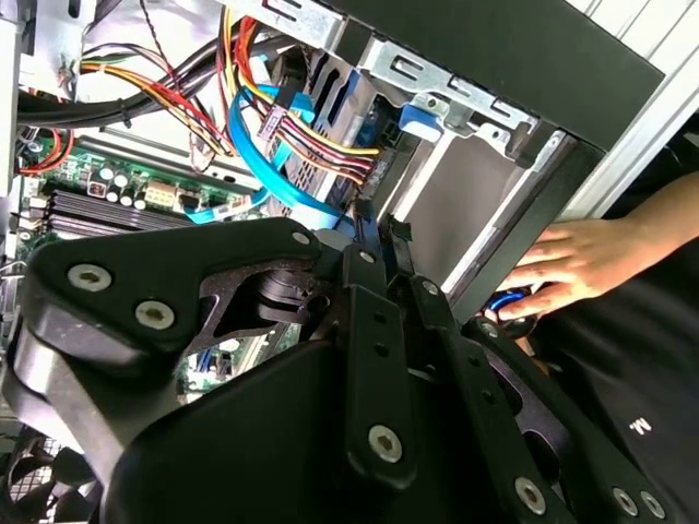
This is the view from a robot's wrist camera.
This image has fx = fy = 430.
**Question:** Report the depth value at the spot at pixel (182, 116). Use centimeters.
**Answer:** 22.9 centimetres

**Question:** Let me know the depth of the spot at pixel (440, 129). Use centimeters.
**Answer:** 18.5 centimetres

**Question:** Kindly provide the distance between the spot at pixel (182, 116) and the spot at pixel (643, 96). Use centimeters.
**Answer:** 21.7 centimetres

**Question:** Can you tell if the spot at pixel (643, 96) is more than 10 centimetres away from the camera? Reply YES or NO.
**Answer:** YES

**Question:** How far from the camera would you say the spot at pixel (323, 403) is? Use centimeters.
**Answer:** 7.5 centimetres

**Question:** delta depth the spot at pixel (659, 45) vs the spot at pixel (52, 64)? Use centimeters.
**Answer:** 14.2 centimetres

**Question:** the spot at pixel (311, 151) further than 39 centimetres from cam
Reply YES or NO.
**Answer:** NO

